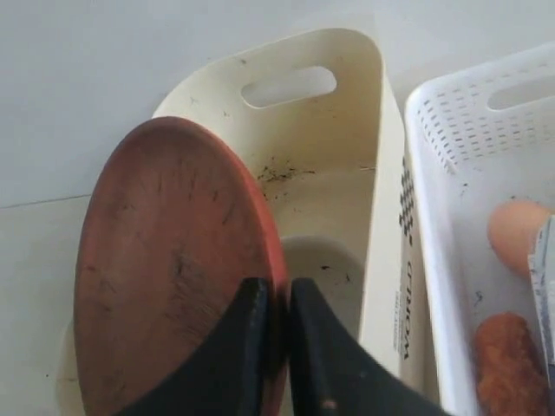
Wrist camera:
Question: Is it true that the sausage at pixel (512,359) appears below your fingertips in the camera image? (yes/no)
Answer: yes

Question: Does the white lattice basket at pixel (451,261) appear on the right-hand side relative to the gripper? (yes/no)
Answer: yes

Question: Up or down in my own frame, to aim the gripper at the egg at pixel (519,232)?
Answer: down

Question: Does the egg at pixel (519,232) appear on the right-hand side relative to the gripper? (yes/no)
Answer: yes

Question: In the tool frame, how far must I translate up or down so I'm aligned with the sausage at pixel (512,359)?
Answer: down 8.9 centimeters

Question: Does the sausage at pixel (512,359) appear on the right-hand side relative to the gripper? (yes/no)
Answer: yes

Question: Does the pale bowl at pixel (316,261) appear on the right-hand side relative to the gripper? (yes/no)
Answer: yes

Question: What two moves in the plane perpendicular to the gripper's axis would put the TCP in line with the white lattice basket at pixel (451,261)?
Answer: right 10.9 centimeters; down 6.1 centimeters

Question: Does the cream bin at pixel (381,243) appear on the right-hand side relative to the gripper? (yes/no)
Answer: yes

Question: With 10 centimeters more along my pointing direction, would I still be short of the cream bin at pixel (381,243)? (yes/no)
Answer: no

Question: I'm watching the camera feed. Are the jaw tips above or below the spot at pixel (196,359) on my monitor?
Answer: above

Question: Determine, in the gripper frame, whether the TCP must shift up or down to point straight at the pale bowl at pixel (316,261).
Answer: down

